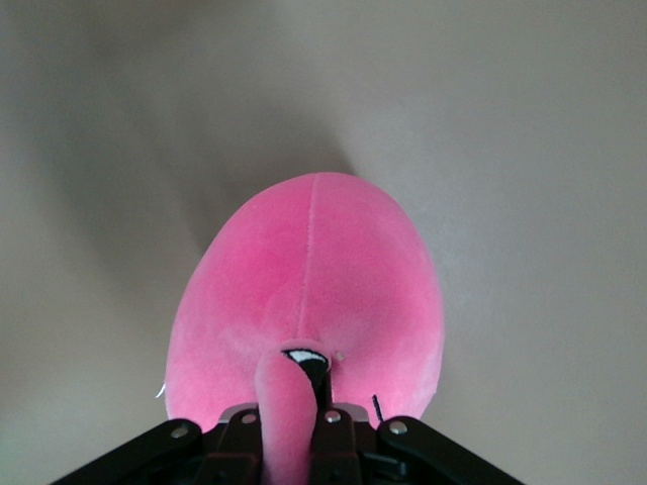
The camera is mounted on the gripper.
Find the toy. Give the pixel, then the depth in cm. (313, 273), 17.2 centimetres
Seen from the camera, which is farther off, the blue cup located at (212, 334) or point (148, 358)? I'd need a view that shows the blue cup, and this one doesn't.
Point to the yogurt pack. This photo doesn't show any yogurt pack.
